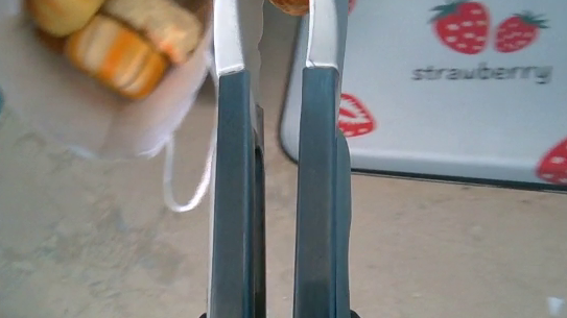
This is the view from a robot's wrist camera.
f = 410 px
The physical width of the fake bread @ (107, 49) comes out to 5.4 cm.
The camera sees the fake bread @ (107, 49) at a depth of 36.3 cm.
